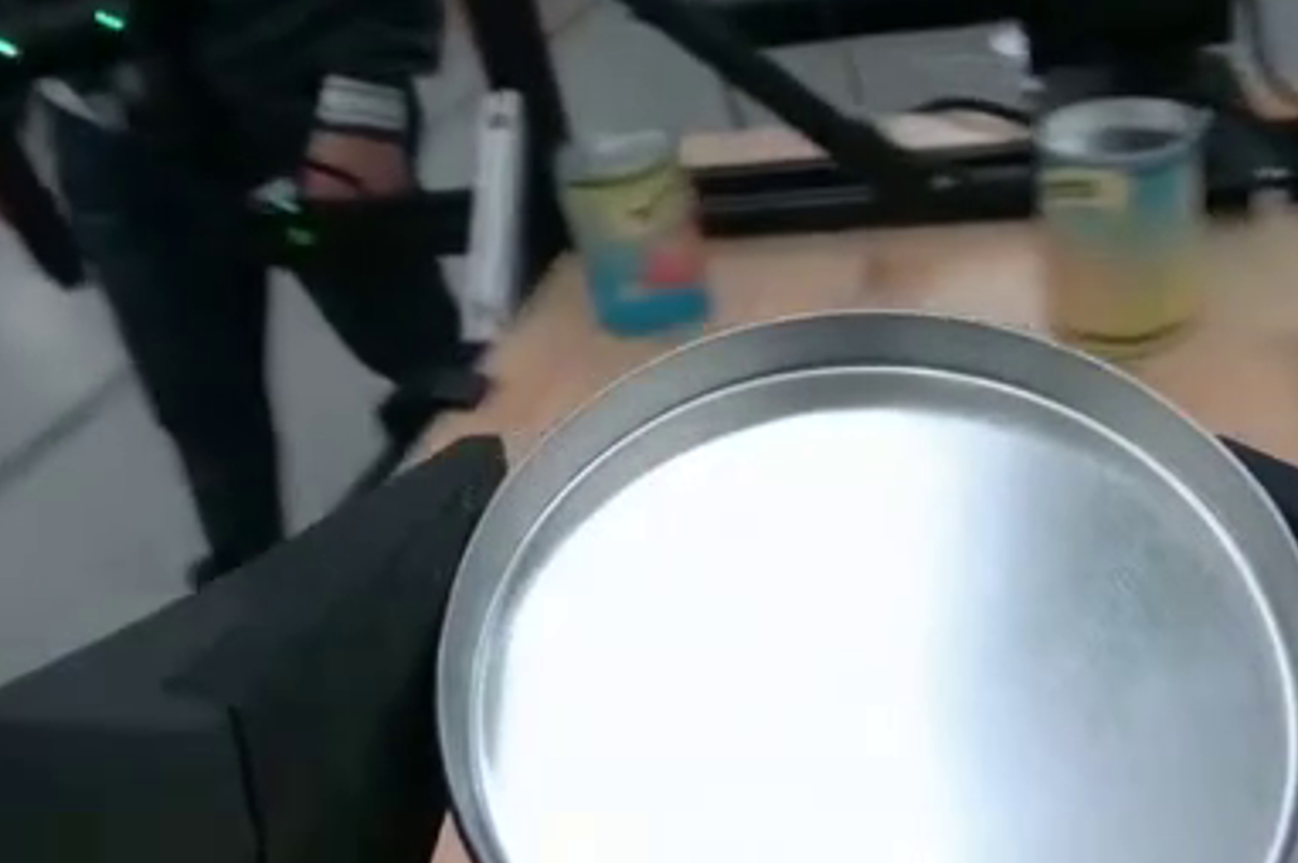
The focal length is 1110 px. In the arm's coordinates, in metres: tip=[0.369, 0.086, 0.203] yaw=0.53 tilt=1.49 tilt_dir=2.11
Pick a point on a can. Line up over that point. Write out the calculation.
Can: pixel (1116, 144)
Where the gripper would land: (859, 476)
Error right in the picture ≈ 0.126 m
Error up in the picture ≈ 0.354 m
Picture right, in the arm's axes = (cos(yaw), sin(yaw)) = (cos(0.53), sin(0.53)) = (0.863, 0.506)
Picture up, in the arm's axes = (-sin(yaw), cos(yaw)) = (-0.506, 0.863)
Move = error right × picture right + error up × picture up = 0.126 × (0.863, 0.506) + 0.354 × (-0.506, 0.863) = (-0.070, 0.369) m
Goal = tip + move = (0.369, 0.086) + (-0.070, 0.369) = (0.299, 0.455) m
Length of the move = √((-0.070)² + 0.369²) = 0.376 m
Already lined up (within 0.02 m)? 0.376 ≥ 0.02, so no
